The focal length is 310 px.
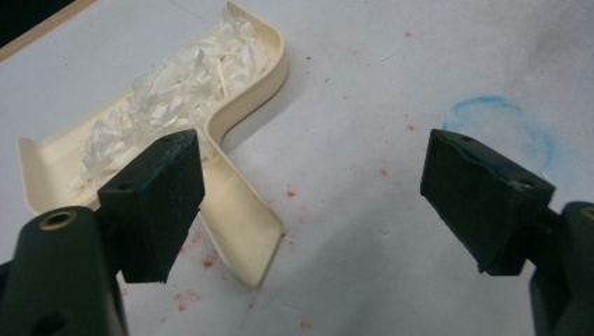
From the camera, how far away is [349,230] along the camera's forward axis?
0.134 metres

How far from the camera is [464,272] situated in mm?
115

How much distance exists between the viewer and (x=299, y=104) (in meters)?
0.180

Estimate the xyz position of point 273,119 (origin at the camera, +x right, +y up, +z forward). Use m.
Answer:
(-0.014, 0.028, 0.178)

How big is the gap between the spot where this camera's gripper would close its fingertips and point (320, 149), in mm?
53

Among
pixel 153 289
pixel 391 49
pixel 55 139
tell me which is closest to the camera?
pixel 153 289

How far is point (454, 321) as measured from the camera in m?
0.108

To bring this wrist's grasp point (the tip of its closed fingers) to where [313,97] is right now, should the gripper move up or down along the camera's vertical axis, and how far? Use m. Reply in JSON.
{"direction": "up", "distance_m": 0.037}

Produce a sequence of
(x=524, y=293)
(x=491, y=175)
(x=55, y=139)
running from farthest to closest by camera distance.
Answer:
(x=55, y=139) > (x=524, y=293) > (x=491, y=175)

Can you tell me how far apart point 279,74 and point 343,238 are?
0.343 ft

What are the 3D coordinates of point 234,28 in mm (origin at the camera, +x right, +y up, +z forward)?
(-41, 91, 197)

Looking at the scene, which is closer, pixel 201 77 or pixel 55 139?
pixel 201 77

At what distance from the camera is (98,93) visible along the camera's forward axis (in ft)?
0.776

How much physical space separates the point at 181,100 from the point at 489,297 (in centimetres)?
17.5

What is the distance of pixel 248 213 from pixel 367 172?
0.201 ft

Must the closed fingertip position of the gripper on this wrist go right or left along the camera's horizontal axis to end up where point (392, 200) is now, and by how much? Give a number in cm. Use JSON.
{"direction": "right", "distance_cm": 3.8}

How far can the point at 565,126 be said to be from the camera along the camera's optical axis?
13.5cm

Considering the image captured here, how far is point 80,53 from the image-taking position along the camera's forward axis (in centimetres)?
27.6

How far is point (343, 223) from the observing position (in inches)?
5.38

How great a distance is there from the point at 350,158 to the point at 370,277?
0.189 ft

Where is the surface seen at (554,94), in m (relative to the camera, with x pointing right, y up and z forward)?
(0.122, 0.035, 0.144)

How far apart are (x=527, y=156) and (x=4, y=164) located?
1.063 ft

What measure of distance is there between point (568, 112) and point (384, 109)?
8.1 centimetres

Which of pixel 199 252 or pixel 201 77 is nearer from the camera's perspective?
pixel 199 252

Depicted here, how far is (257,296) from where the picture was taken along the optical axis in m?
0.129

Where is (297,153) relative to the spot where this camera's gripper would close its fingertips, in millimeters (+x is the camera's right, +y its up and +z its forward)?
(-4, 3, 54)

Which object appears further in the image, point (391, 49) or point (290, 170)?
point (391, 49)
